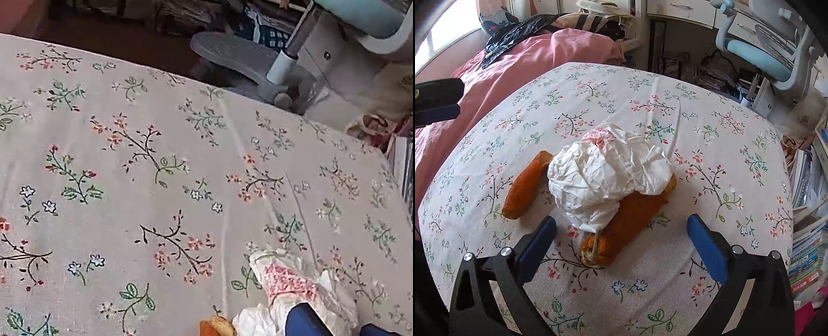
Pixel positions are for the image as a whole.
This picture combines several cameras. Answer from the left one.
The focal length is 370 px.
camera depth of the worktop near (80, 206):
0.23 metres.
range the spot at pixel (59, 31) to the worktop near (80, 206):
1.10 metres.
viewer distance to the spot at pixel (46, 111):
0.27 metres.
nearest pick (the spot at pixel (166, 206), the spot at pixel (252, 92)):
The spot at pixel (166, 206).
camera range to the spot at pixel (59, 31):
1.13 metres.
